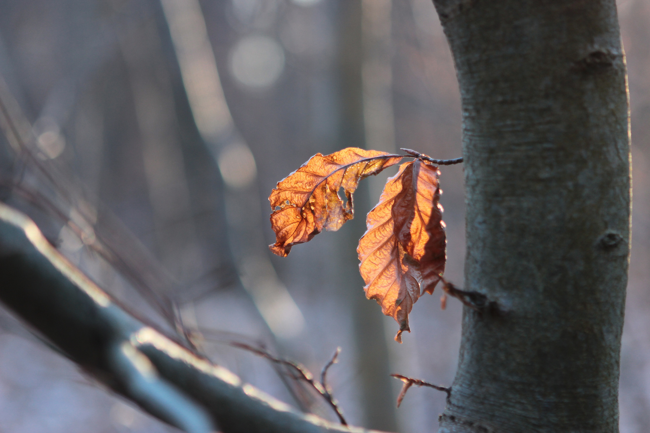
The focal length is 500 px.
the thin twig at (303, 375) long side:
6 cm
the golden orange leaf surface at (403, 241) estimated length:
7 cm
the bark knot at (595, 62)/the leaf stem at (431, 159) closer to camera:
the bark knot
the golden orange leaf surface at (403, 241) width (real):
3 cm
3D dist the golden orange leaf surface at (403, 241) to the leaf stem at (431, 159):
4 cm
